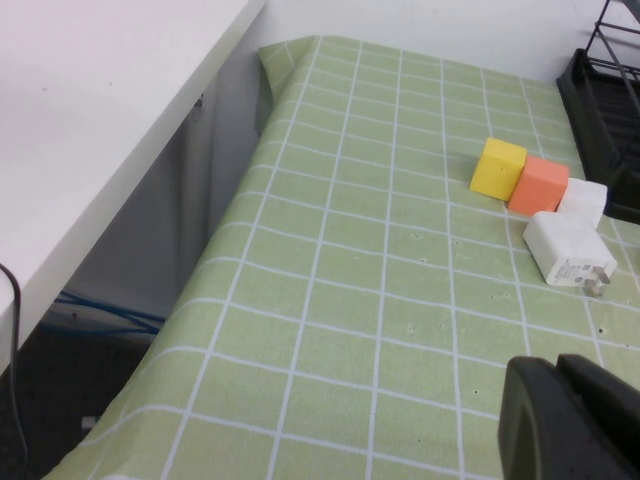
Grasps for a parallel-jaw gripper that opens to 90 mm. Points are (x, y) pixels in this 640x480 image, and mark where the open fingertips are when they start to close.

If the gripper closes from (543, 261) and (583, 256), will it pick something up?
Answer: No

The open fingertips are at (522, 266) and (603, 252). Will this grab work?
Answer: Yes

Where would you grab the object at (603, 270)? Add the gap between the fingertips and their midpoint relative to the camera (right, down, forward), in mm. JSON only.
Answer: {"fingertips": [[521, 224], [609, 293]], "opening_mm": 83, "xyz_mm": [184, 7, 453]}

